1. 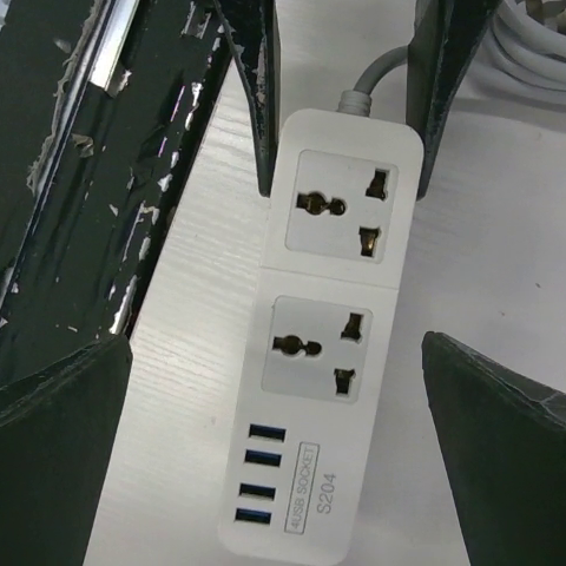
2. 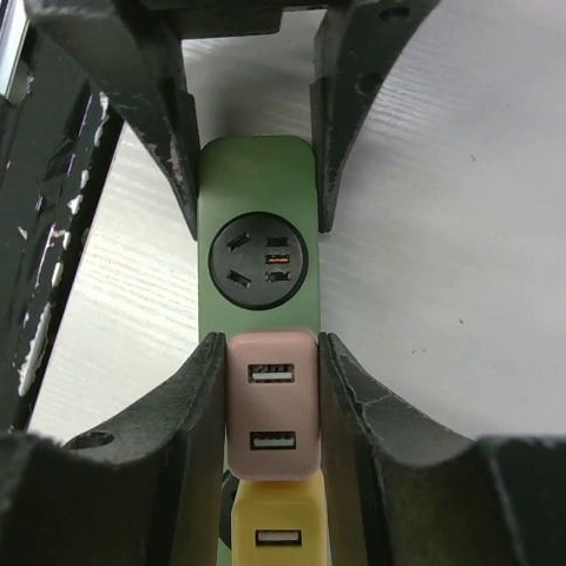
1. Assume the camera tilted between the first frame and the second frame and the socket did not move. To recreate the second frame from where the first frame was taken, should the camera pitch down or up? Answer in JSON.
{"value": "down"}
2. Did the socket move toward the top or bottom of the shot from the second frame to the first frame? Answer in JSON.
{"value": "bottom"}
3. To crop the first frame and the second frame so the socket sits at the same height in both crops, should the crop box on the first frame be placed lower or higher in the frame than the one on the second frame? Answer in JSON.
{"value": "lower"}
